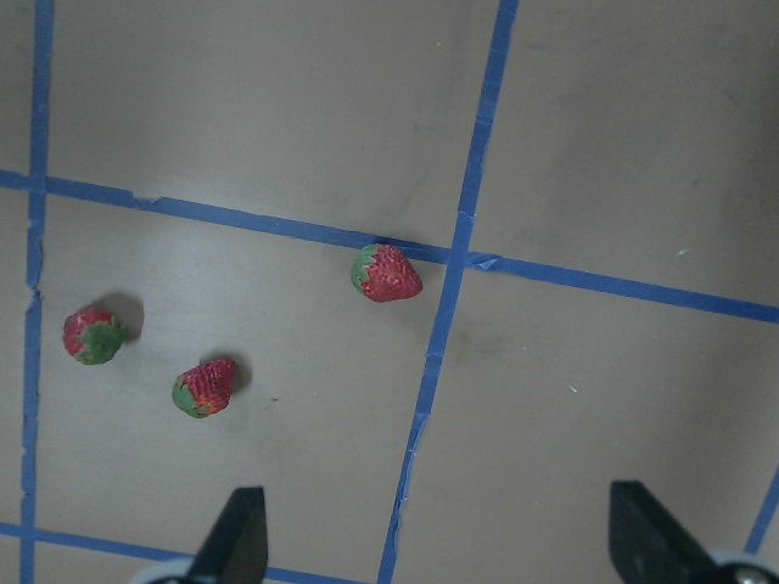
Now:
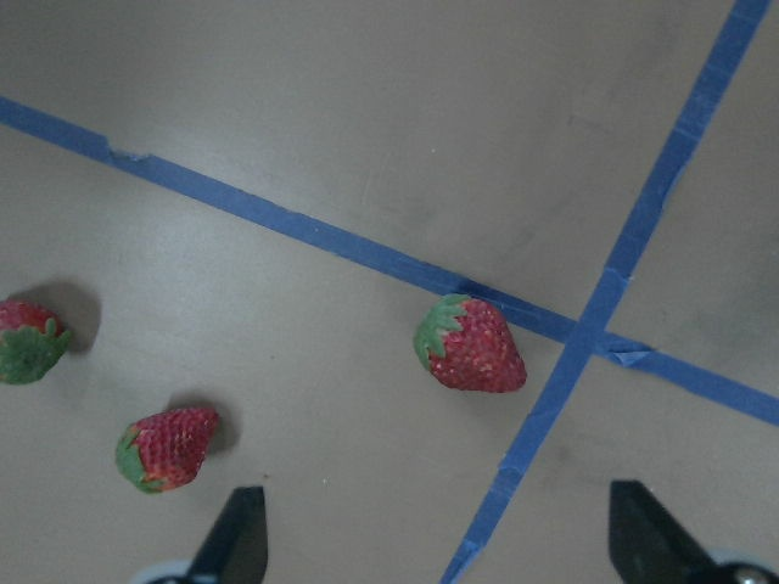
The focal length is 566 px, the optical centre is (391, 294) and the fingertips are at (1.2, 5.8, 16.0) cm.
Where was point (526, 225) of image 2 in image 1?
[405, 196]
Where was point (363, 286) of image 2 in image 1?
[313, 254]
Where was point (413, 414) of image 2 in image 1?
[362, 330]
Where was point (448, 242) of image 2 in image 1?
[360, 215]
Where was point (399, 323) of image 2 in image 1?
[341, 273]
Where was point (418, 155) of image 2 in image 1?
[330, 165]
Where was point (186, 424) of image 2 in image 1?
[216, 368]
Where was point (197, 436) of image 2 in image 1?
[224, 374]
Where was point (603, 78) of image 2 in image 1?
[428, 100]
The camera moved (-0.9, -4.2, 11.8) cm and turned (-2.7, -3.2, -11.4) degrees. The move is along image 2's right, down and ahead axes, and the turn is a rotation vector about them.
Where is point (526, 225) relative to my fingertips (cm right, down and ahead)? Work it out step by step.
In image 1: (405, 196)
Lens distortion: small
Corrected for the turn = (405, 196) rotated by (2.7, 3.2, 11.4) degrees = (459, 176)
Parallax in x = 459 - 526 = -67 px
Pixels from centre = 459 - 391 = 68 px
Depth = (focal length * move right - pixels from centre * move ahead) / parallax = (566 * (-0.9) - 68 * 11.8) / (-67) = (-509.4 - 802.4) / (-67) = -1311.8 / (-67) = 19.6 cm
Right of the camera = (x - centre x) * depth / focal length = (526 - 391) * 19.6 / 566 = 4.7 cm
Down from the camera = (y - centre y) * depth / focal length = (225 - 294) * 19.6 / 566 = -2.4 cm
Offset = (right, down, depth) - fingertips = (4.7, -2.4, 19.6) - (1.2, 5.8, 16.0) = (3.5, -8.2, 3.6) cm
Between the fingers? no
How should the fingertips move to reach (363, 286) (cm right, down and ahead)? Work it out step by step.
In image 1: (313, 254)
Lens distortion: small
Corrected for the turn = (313, 254) rotated by (2.7, 3.2, 11.4) degrees = (357, 216)
Parallax in y = 216 - 286 = -70 px
Pixels from centre = 216 - 294 = -78 px
Depth = (focal length * move down - pixels from centre * move ahead) / parallax = (566 * (-4.2) - (-78) * 11.8) / (-70) = (-2377.2 - (-920.4)) / (-70) = -1456.8 / (-70) = 20.8 cm
Right of the camera = (x - centre x) * depth / focal length = (363 - 391) * 20.8 / 566 = -1.0 cm
Down from the camera = (y - centre y) * depth / focal length = (286 - 294) * 20.8 / 566 = -0.3 cm
Offset = (right, down, depth) - fingertips = (-1.0, -0.3, 20.8) - (1.2, 5.8, 16.0) = (-2.2, -6.1, 4.8) cm
Between the fingers? no
